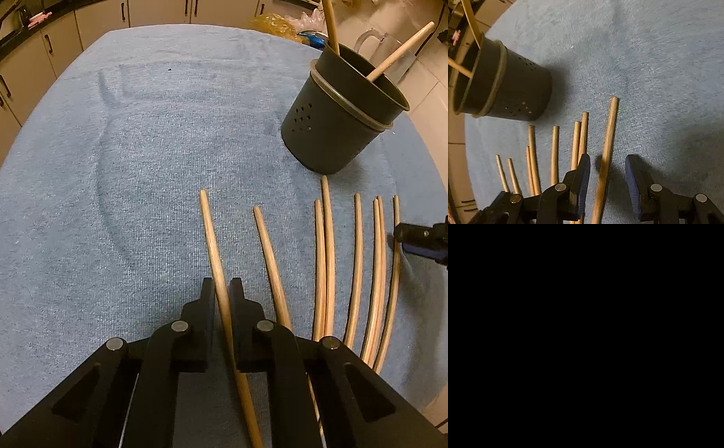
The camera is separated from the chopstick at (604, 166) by 12.2 cm.
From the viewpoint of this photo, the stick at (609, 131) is 12.6 cm away.
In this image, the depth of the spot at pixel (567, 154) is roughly 14.6 cm.
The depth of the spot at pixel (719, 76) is 8.6 cm.
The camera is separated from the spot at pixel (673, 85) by 10.6 cm.
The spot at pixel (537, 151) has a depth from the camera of 16.8 cm.
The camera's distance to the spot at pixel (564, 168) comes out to 14.5 cm.
